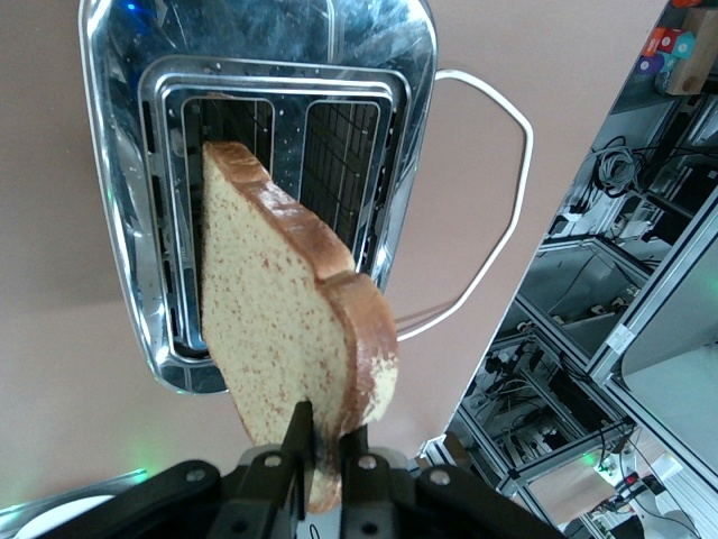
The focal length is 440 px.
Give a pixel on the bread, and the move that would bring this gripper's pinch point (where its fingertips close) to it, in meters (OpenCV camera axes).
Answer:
(282, 326), offset (-0.018, -0.040, -0.009)

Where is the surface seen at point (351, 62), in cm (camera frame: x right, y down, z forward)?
(-0.4, -9.0, 18.6)

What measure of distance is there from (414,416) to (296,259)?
76.4 centimetres

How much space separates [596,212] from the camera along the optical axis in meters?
1.92

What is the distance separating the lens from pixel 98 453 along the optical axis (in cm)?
52.4

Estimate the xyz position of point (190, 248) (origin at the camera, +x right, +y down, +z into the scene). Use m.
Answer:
(-0.083, -0.011, 0.209)

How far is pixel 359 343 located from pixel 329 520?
68 millimetres

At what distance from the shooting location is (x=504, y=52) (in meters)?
0.43

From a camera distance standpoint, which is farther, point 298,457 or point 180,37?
point 180,37

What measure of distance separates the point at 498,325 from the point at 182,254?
65.6 cm

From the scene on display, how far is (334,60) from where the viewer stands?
0.18m

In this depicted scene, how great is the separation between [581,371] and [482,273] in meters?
0.97

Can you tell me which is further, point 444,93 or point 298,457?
point 444,93

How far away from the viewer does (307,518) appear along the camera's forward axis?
5.56 inches

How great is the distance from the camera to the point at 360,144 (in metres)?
0.23

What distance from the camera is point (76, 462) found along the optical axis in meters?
0.52

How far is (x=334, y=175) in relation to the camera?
260 millimetres

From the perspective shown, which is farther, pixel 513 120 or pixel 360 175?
pixel 513 120
